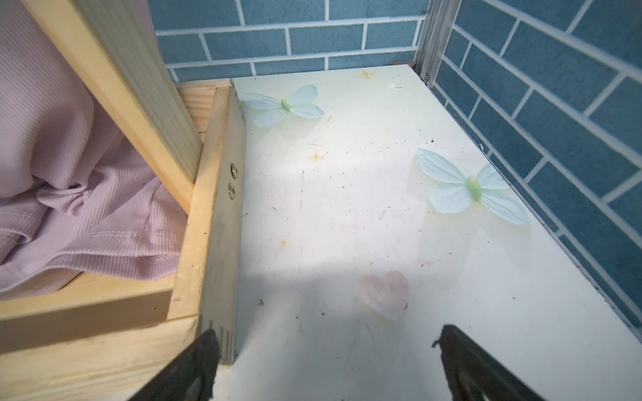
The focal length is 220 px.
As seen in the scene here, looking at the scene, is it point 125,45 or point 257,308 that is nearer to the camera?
point 125,45

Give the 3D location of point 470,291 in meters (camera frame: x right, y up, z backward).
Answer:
(0.112, -0.060, -0.172)

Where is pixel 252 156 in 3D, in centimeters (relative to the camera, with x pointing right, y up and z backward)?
(-7.9, 5.4, -25.1)

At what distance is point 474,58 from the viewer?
0.33 m

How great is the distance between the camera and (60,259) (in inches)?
5.23

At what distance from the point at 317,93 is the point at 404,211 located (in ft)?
0.70

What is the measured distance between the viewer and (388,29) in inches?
14.31

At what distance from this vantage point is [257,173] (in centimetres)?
23.5

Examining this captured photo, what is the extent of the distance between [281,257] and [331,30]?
33.9cm

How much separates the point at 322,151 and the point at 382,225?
0.11 metres

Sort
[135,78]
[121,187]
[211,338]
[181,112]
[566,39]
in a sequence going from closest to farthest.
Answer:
[211,338]
[135,78]
[181,112]
[121,187]
[566,39]

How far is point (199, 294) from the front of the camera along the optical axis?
0.370ft

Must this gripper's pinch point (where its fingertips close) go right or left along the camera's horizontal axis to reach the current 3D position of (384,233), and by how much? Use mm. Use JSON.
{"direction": "right", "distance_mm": 53}

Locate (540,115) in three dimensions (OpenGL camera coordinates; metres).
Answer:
(0.249, 0.100, -0.259)

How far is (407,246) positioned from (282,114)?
0.22 m

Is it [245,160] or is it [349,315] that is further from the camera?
[245,160]

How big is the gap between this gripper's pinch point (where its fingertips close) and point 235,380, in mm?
81

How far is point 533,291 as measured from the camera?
0.17 metres

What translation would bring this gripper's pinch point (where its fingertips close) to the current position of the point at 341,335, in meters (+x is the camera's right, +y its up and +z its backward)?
(0.011, -0.029, -0.056)

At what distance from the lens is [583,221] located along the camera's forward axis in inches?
9.15

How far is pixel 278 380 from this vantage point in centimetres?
13.6

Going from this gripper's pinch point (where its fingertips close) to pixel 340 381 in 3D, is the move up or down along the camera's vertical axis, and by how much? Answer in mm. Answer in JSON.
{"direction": "down", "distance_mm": 48}

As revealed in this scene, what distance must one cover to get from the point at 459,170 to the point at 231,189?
0.771 ft

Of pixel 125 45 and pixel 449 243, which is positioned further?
pixel 449 243

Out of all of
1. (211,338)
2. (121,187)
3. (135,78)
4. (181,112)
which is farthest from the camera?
(121,187)

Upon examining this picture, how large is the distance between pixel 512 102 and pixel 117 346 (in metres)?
0.43

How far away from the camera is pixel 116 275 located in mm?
145
